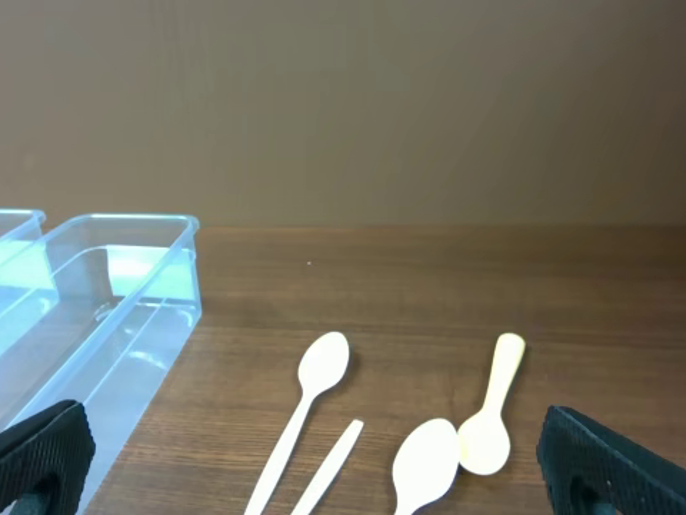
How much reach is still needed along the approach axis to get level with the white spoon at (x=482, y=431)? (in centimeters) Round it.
16 centimeters along the approach axis.
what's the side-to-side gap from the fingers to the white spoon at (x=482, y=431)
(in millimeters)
Close to 112 millimeters to the right.
